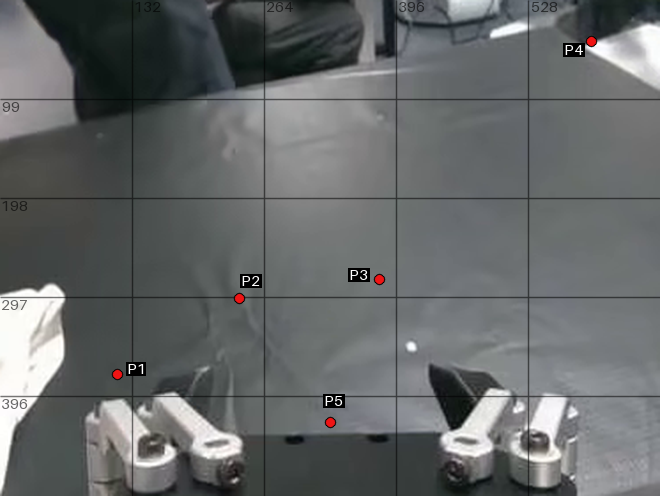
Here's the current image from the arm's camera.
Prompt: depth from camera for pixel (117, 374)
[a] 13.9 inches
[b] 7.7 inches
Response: [a]

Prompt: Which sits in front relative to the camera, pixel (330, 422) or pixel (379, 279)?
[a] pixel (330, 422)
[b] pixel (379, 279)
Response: [a]

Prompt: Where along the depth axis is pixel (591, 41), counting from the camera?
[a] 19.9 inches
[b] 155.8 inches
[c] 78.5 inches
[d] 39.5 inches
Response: [c]

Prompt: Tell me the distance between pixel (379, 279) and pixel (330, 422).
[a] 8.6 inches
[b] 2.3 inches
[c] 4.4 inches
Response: [c]

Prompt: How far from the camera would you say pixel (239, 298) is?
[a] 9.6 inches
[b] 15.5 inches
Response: [b]

